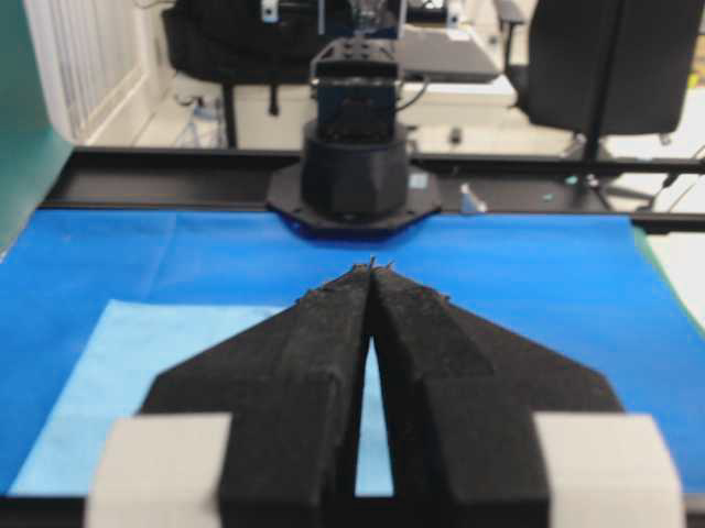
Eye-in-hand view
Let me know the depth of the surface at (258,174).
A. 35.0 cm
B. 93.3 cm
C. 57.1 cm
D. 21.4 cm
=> B
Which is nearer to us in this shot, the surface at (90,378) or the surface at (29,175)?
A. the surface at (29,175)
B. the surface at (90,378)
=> B
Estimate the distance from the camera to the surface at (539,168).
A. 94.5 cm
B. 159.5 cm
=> A
